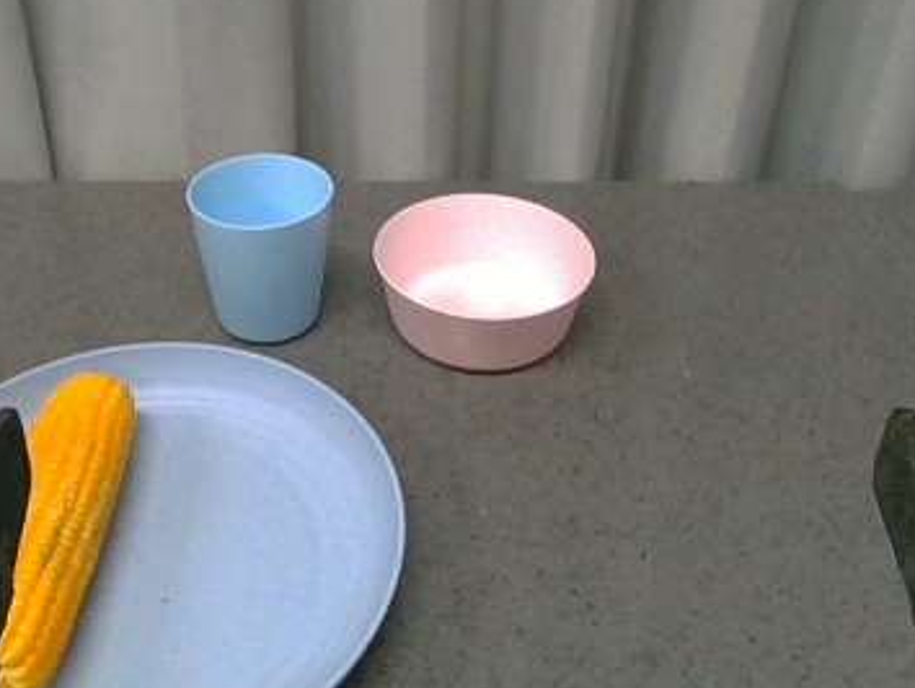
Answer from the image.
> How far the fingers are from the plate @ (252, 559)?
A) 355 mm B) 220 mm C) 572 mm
A
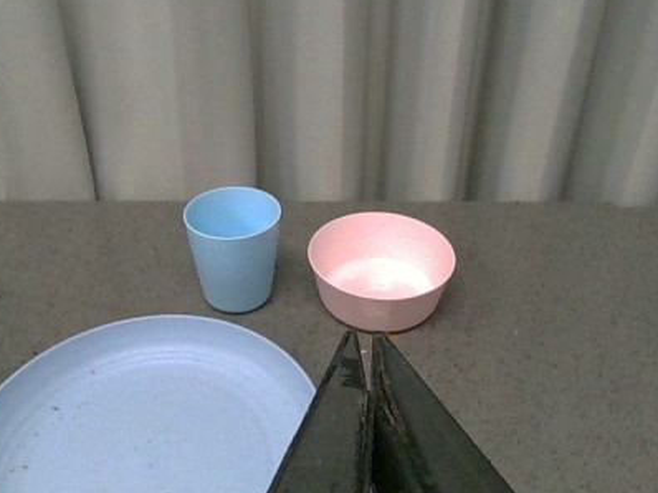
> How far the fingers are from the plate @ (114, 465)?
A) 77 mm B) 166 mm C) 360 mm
C
